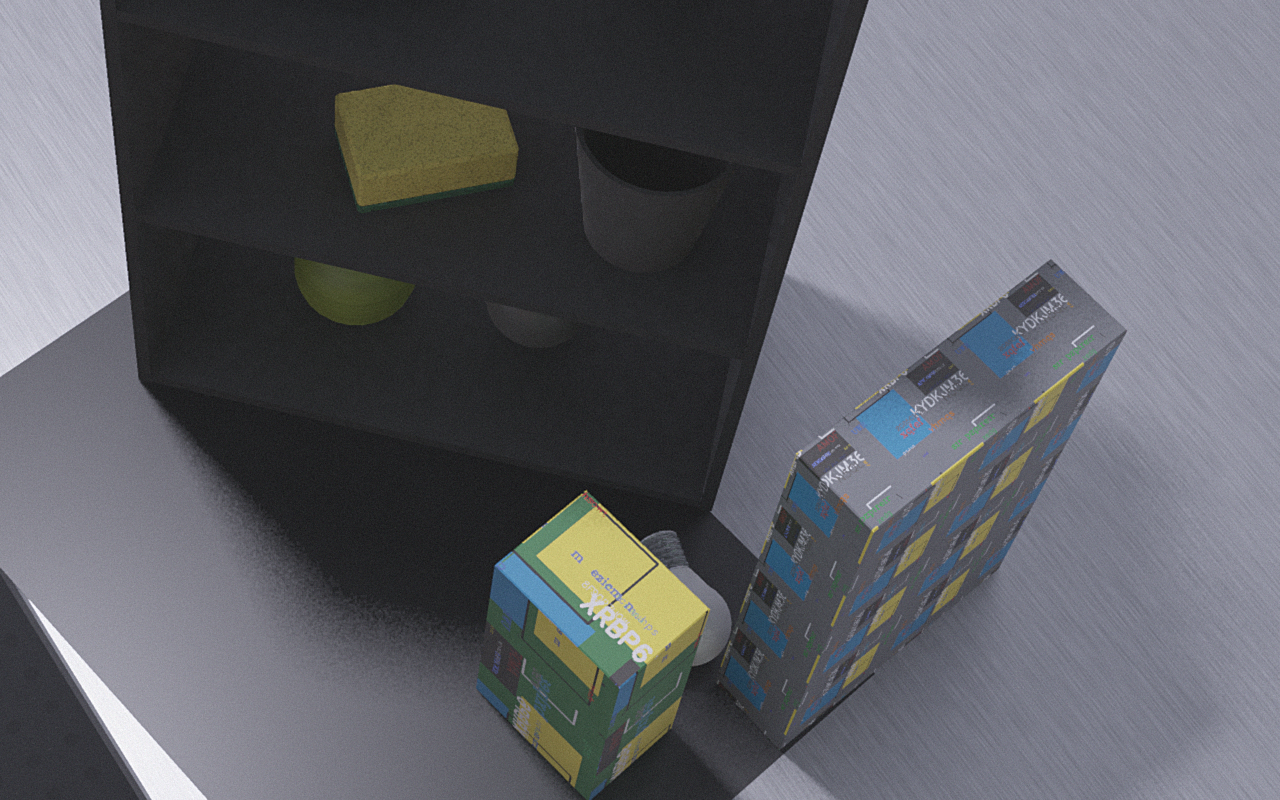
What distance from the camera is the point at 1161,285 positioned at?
168.8 centimetres

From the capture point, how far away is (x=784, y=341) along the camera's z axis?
5.356 ft

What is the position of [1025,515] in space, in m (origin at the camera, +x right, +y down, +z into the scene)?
(0.224, 0.067, 1.503)

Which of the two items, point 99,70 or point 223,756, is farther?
point 99,70

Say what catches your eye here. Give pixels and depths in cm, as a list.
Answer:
- box [588,644]: 133.4 cm

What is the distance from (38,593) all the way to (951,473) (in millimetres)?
548

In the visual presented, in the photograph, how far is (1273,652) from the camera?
156.4 centimetres

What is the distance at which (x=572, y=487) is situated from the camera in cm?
156.3

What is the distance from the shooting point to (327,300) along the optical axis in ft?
5.080

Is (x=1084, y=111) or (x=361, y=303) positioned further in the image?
(x=1084, y=111)

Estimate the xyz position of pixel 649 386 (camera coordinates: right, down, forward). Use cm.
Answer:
(0.6, -0.8, 159.5)

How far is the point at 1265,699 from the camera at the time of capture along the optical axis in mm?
1547

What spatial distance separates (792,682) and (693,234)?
25.3 centimetres

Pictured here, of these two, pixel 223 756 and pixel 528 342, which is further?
pixel 528 342

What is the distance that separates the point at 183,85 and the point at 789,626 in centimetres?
45.4

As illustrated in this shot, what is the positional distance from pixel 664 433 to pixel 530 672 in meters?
0.227

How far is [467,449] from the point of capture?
5.121 feet

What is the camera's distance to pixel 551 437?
157.0 cm
